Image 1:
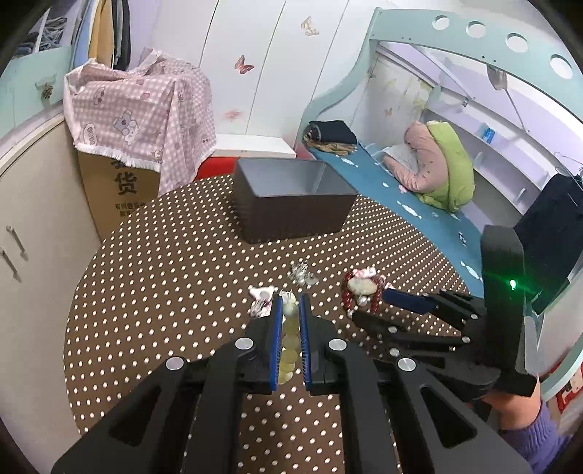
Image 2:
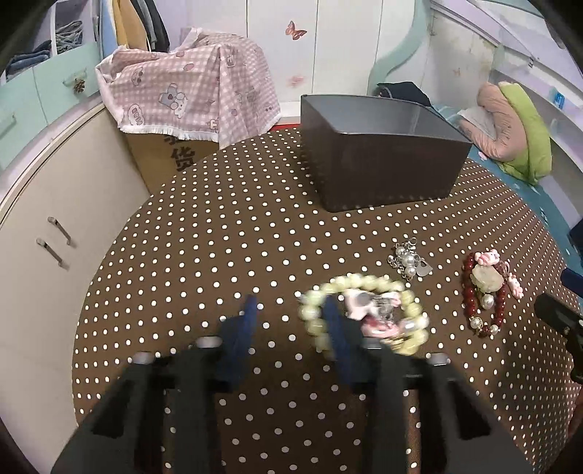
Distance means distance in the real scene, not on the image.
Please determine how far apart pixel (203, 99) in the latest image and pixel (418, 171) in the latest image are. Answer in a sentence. From pixel (203, 99) in the latest image to pixel (418, 171) in the latest image it is 0.6 metres.
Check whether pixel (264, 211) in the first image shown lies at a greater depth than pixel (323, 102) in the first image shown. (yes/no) no
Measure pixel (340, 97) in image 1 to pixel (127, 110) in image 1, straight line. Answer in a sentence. A string stretched from pixel (340, 97) in image 1 to pixel (127, 110) in image 1 would measure 1.4 metres.
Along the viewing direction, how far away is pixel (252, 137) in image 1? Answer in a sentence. The range from the camera to pixel (252, 137) in image 1 is 1.4 metres.
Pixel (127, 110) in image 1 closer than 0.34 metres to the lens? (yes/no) no
